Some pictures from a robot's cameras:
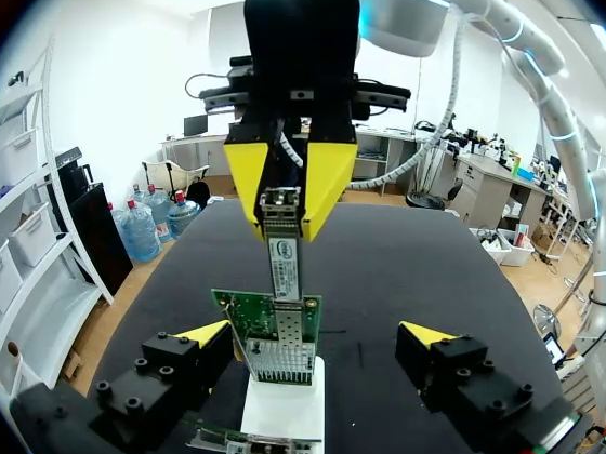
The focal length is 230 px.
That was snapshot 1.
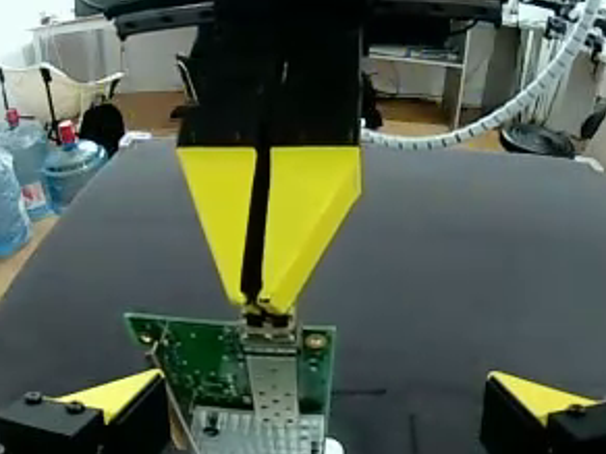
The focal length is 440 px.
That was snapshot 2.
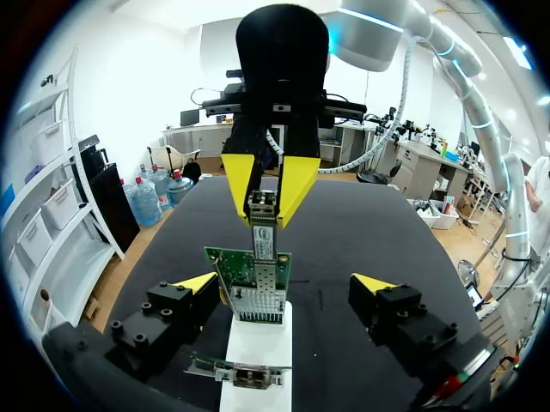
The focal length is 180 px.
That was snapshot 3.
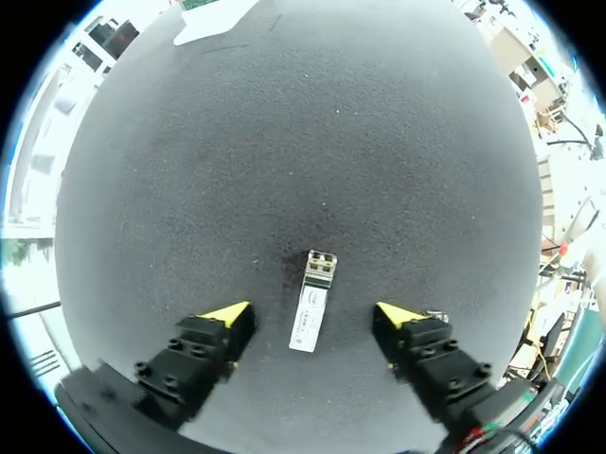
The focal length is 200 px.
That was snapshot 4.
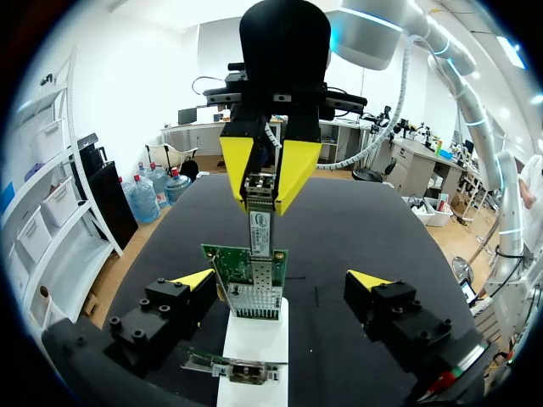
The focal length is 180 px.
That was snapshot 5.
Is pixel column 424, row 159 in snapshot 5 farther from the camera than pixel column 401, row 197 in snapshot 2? yes
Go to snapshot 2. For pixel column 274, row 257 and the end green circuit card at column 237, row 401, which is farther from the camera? the end green circuit card at column 237, row 401
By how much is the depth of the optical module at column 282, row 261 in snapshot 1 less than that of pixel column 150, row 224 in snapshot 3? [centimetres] 131.2 cm
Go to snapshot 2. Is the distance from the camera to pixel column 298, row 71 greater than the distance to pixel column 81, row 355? no
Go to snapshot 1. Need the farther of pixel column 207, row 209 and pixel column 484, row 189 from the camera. pixel column 484, row 189
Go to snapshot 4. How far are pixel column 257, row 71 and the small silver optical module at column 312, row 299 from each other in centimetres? 16.1 cm
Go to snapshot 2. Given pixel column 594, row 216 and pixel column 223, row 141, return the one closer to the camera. pixel column 223, row 141
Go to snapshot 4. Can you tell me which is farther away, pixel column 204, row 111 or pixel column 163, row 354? pixel column 204, row 111
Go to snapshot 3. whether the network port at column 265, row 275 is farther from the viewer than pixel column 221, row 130 no
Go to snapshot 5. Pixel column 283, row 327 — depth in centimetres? 19.8 cm
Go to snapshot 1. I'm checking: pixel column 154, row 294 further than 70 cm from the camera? no
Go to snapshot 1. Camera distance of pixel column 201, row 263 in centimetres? 37.2 cm
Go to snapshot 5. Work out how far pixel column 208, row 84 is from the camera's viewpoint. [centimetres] 221.3 cm
